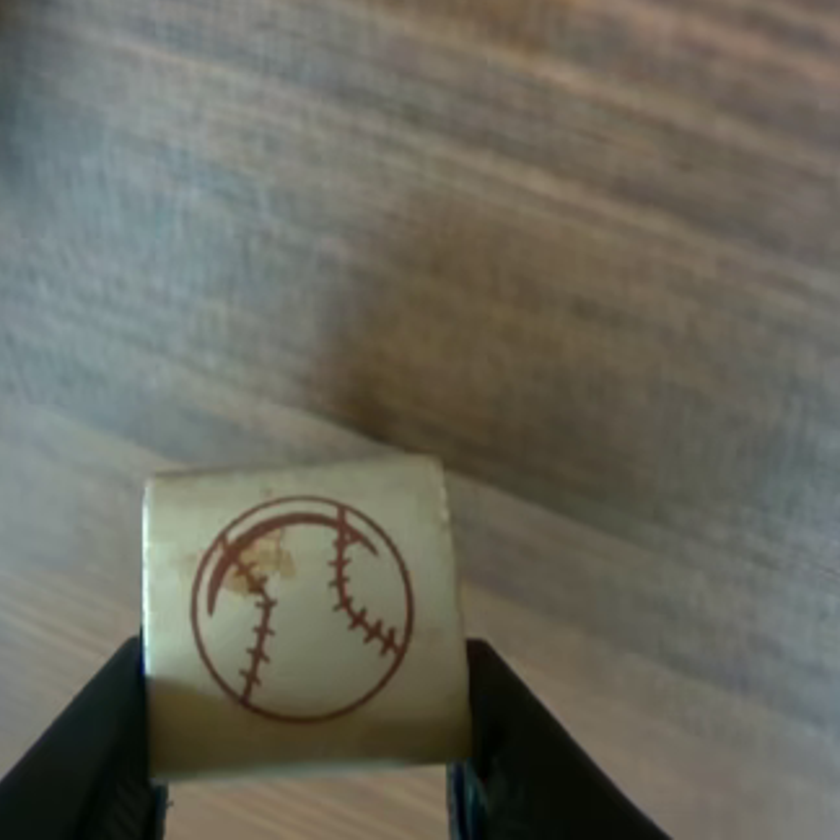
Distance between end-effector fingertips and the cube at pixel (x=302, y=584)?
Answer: 1.8 cm
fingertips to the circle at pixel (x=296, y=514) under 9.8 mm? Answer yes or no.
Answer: no
